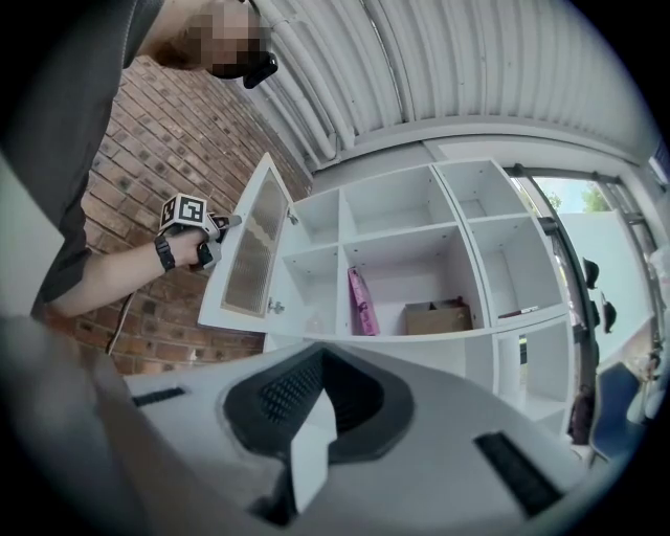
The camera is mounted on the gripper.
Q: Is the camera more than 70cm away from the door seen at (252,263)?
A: no
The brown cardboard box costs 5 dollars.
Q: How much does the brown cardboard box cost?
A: The brown cardboard box costs 5 dollars.
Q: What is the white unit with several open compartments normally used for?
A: Storing things
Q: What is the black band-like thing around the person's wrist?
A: A watch or wristband
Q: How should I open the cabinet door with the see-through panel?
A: Gently, without forcing its hinges
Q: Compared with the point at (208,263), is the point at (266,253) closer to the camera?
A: no
